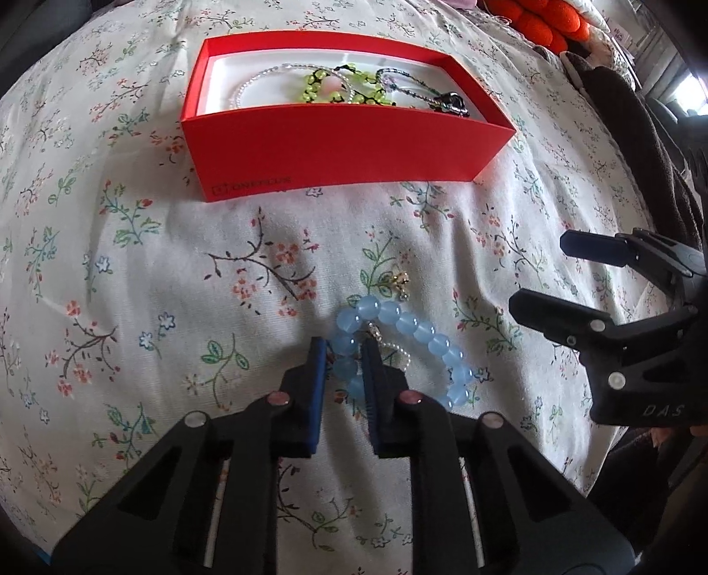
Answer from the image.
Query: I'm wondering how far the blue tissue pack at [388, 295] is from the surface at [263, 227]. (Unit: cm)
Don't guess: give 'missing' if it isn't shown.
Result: missing
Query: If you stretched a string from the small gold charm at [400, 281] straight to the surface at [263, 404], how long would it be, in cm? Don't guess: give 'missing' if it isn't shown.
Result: 9 centimetres.
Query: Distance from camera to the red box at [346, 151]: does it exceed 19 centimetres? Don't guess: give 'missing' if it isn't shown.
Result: No.
